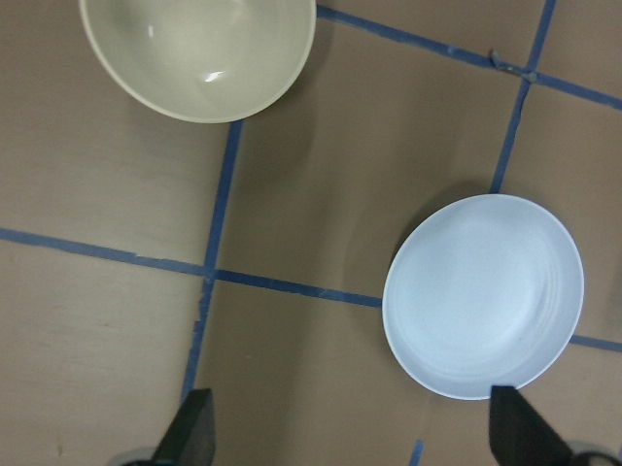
> Taking 0.6 m as the threshold, is point 347,380 beyond it from the camera?
nope
> How far off is point 22,52 from whoever took this picture?
Its depth is about 0.345 m.
> What's the depth to point 396,414?
About 0.454 m.
> Find the distance between point 415,351 and the camera.
Somewhere near 0.431 m.
> Which lies at the greater depth: point 569,367 or point 241,172?
Looks like point 569,367.
> How far is point 273,259 from where the picture was taken?
I'd estimate 0.405 m.
